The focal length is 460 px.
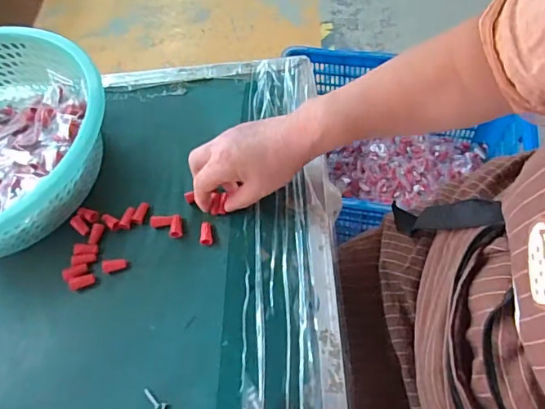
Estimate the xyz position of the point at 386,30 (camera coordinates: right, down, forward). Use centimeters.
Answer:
(41.2, -62.8, 156.8)

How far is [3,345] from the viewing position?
489mm

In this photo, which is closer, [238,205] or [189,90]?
[238,205]

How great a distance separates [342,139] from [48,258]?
0.333m

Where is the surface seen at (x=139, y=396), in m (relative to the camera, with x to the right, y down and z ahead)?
(-0.114, 0.163, 0.445)

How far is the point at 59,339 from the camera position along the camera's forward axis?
48.2cm

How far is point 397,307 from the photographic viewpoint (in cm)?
47.9

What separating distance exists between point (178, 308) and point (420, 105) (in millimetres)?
298

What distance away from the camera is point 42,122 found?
0.513 m

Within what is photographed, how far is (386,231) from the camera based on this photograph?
0.518 meters

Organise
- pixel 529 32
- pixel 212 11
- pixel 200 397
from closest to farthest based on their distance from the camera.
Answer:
pixel 529 32
pixel 200 397
pixel 212 11

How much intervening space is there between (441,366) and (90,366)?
1.024 ft

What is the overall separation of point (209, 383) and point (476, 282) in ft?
0.810

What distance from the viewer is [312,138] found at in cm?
41.7

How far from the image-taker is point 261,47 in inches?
67.84

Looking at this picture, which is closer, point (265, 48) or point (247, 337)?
point (247, 337)

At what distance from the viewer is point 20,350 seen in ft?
1.587

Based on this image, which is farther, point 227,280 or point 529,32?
point 227,280

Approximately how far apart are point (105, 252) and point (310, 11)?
55.84 inches

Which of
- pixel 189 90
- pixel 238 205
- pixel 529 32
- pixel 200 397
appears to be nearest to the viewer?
pixel 529 32

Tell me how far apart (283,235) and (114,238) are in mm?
180

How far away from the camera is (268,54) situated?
5.715 feet

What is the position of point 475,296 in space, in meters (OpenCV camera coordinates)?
(0.147, 0.064, 0.338)
